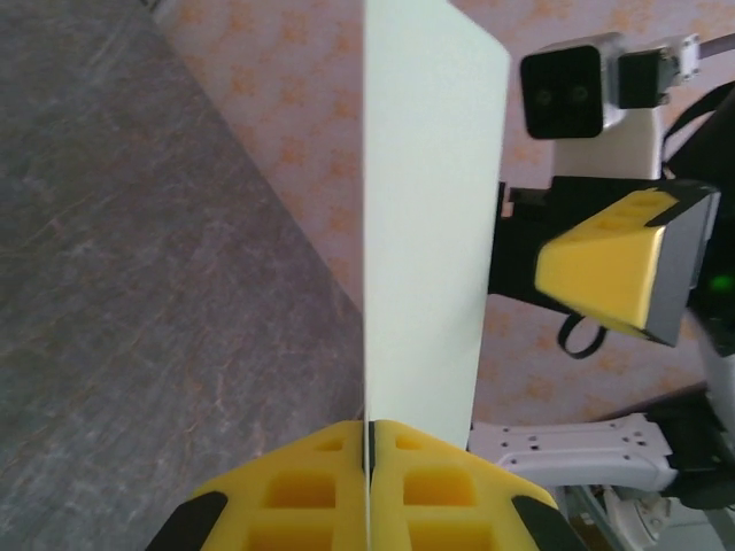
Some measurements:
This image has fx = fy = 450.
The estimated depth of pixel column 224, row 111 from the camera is 79 cm.
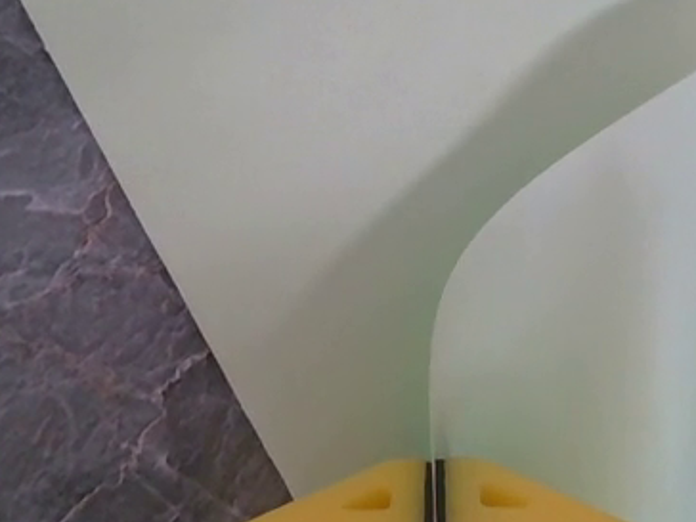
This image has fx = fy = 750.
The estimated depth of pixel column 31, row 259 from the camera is 10 cm.
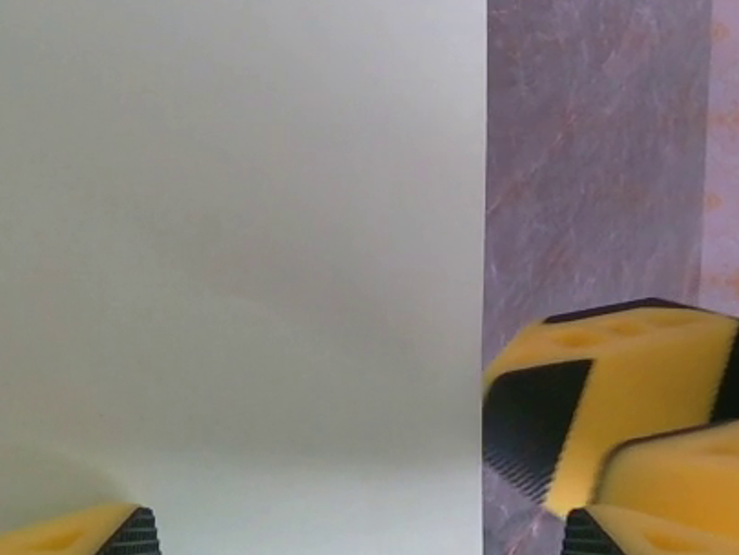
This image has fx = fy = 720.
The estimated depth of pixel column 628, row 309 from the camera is 16 cm.
